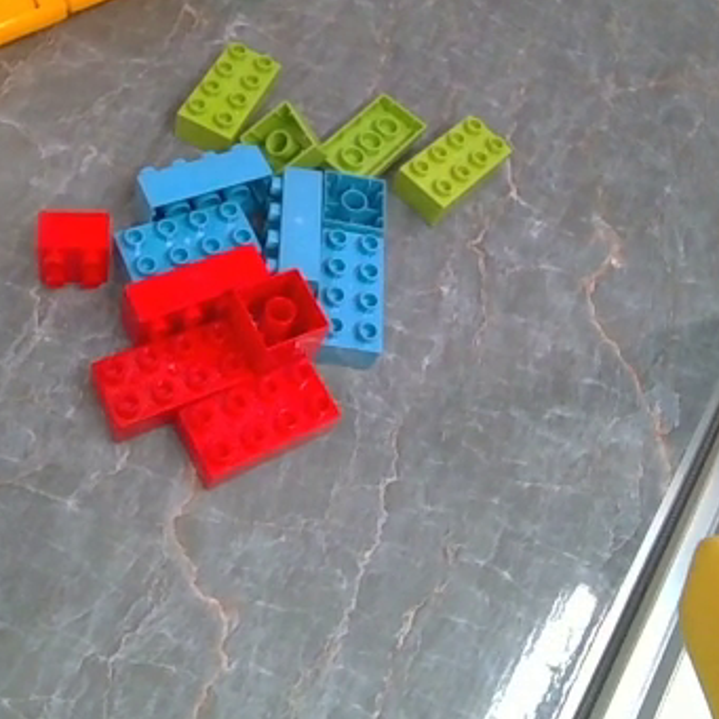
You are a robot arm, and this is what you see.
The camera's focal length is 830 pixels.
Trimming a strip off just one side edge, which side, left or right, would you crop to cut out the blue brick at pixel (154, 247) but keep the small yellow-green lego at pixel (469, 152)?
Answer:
left
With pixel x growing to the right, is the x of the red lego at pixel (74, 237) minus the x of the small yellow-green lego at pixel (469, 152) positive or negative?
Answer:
negative
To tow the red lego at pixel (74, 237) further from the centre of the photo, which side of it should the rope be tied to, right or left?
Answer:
left
